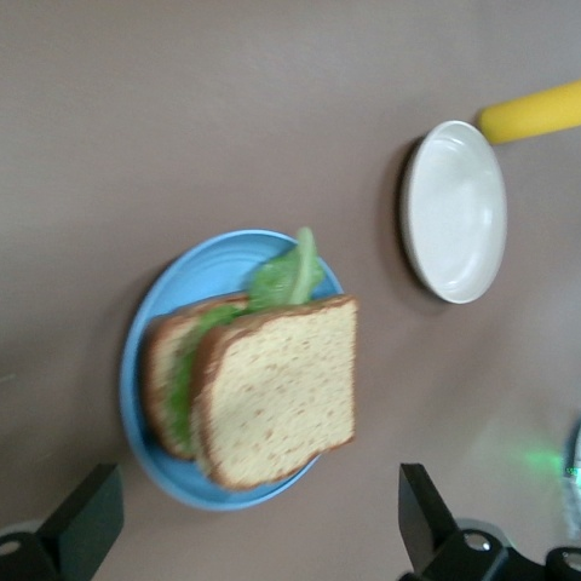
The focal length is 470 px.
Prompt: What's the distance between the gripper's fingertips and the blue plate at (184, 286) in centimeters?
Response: 18.6 centimetres

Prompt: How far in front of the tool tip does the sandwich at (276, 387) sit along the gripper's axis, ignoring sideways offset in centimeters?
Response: 14.4 centimetres

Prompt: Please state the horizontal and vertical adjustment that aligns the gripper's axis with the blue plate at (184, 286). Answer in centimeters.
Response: 6.4 centimetres to the left, 5.4 centimetres up

